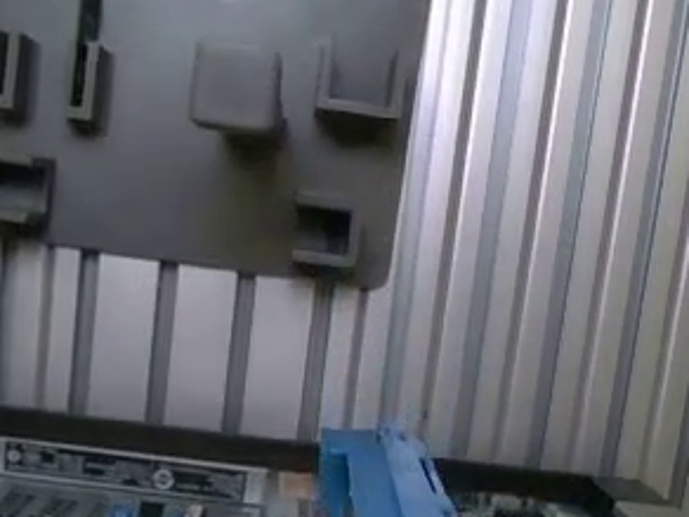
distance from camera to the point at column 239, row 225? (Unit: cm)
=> 46.0
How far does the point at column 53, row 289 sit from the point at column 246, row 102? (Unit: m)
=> 0.184
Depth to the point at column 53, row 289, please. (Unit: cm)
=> 45.8
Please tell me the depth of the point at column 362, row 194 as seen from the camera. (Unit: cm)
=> 46.5
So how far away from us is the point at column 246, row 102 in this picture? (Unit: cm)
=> 32.7
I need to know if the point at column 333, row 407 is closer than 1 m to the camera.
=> Yep
